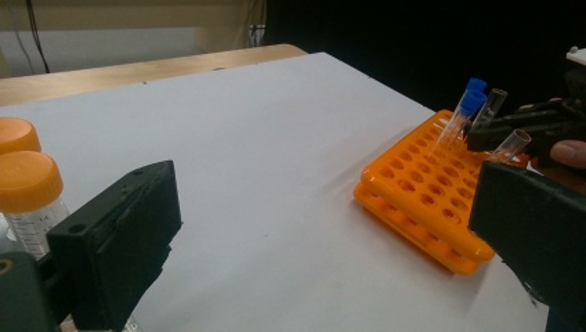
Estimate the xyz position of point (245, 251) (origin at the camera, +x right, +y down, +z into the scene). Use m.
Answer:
(-0.039, 0.069, 0.244)

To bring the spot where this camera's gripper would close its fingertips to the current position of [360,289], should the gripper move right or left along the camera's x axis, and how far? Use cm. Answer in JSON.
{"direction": "right", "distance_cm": 4.4}

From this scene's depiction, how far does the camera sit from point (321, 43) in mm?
1449

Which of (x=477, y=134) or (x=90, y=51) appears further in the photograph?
(x=90, y=51)

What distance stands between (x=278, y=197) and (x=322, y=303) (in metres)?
0.110

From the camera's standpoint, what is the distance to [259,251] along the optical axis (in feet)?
0.810

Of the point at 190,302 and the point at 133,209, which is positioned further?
the point at 190,302

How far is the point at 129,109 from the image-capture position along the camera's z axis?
354 millimetres

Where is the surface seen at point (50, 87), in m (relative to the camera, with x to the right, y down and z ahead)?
(-0.313, -0.101, 0.384)

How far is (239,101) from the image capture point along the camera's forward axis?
425 mm

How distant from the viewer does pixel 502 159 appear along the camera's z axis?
0.271 meters

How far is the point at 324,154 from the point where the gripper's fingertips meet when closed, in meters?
0.261

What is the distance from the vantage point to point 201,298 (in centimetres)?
20.7

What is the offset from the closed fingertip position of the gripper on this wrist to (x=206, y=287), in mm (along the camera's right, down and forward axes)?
(-71, 85, 103)

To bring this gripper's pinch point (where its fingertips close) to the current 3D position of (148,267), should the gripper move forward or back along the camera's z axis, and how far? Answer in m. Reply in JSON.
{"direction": "back", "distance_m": 0.039}

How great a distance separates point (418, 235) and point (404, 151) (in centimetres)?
9.5

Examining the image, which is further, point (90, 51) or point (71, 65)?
point (90, 51)

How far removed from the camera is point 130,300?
0.066 m

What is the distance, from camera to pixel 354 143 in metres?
0.404

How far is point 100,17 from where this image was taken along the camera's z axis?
131.6cm

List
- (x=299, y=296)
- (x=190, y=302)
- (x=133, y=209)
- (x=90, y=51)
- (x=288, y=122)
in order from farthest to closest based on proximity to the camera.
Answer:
1. (x=90, y=51)
2. (x=288, y=122)
3. (x=299, y=296)
4. (x=190, y=302)
5. (x=133, y=209)

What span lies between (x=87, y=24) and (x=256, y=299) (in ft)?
5.121

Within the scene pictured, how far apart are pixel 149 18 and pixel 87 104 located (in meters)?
1.369

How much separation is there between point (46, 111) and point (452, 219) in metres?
0.425

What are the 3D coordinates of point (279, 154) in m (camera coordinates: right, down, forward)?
(-0.015, -0.014, 0.352)

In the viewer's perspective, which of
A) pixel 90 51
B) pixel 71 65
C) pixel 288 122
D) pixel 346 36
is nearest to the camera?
pixel 288 122
